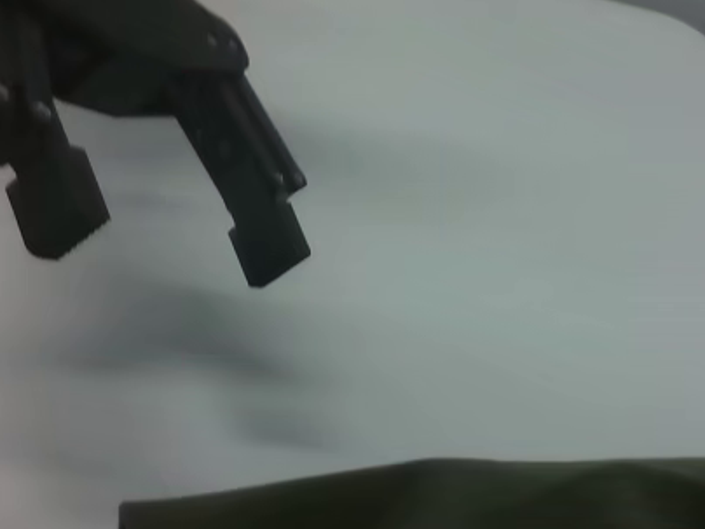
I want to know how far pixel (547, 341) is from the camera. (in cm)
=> 43.2 cm
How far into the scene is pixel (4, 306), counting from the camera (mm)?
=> 364 mm
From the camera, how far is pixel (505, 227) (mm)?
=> 491 mm
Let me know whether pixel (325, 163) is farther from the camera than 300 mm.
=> Yes
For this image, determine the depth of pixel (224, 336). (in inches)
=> 15.0 in
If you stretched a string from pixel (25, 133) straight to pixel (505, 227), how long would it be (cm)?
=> 26.4 cm
